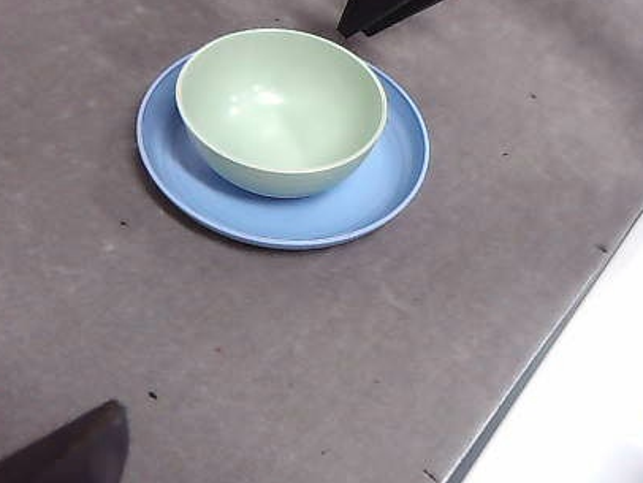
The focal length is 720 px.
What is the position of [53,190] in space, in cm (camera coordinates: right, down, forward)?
(-17.1, -3.3, 48.6)

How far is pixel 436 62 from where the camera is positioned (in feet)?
2.006

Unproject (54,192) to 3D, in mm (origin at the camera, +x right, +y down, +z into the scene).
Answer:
(-170, -32, 485)

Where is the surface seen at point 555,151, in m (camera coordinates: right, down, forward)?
(0.187, -0.073, 0.561)

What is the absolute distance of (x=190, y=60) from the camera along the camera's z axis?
484 millimetres

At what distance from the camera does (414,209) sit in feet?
1.670

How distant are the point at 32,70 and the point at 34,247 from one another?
163 millimetres

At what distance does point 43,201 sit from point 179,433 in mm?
183

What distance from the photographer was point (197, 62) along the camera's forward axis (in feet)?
1.607

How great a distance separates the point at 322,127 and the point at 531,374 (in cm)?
22.8

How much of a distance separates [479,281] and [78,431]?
0.391 meters

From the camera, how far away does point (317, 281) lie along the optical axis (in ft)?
1.520

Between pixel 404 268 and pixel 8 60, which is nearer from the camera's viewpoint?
pixel 404 268

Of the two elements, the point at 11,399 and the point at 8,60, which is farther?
the point at 8,60

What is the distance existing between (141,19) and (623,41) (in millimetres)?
434

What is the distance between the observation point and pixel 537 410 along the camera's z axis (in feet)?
1.382

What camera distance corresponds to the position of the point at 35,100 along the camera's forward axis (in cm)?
53.2

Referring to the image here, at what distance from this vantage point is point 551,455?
1.328ft

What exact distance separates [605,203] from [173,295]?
32.3 centimetres

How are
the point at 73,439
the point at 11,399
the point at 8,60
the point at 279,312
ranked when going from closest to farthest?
the point at 73,439 < the point at 11,399 < the point at 279,312 < the point at 8,60

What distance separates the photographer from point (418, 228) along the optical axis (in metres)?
0.499

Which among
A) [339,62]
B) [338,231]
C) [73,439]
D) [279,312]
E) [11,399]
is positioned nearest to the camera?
[73,439]

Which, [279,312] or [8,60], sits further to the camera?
[8,60]
